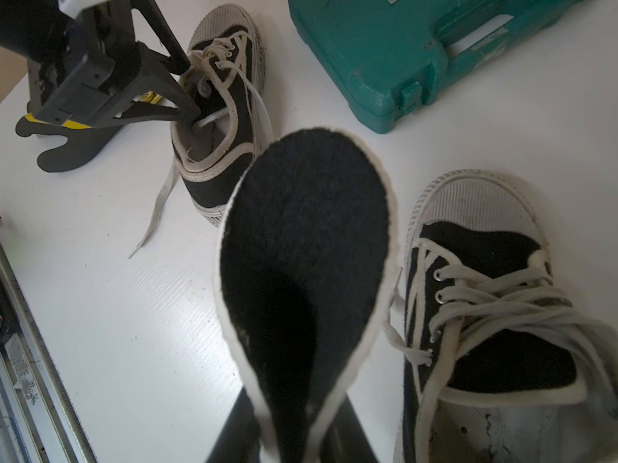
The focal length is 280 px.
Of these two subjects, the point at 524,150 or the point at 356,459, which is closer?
the point at 356,459

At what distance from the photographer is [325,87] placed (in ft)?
1.002

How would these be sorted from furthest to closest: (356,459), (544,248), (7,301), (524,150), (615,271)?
(7,301) → (524,150) → (615,271) → (544,248) → (356,459)

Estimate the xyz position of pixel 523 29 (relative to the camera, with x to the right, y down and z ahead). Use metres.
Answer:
(0.179, -0.159, 0.252)

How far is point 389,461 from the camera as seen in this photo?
0.742 ft

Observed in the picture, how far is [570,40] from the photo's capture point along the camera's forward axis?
10.89 inches

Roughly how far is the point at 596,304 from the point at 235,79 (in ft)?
1.114

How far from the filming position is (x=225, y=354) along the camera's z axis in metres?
0.267

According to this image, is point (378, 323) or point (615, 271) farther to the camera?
point (615, 271)

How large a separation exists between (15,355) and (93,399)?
0.139 metres

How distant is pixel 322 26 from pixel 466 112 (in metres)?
0.154

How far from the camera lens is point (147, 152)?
332 mm

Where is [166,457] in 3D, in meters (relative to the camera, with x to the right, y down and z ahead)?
(-0.137, 0.202, 0.257)

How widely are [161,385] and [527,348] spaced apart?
0.300 meters

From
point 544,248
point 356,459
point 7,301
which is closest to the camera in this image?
point 356,459

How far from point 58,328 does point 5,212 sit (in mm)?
198

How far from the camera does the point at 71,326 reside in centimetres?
30.5

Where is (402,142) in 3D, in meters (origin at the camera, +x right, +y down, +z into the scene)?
(0.089, -0.080, 0.280)

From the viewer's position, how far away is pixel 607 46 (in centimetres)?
27.0

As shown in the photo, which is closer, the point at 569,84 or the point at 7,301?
the point at 569,84

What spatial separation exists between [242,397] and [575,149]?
318 mm

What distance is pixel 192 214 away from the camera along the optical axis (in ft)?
0.994

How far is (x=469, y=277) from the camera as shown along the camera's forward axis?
0.183 meters
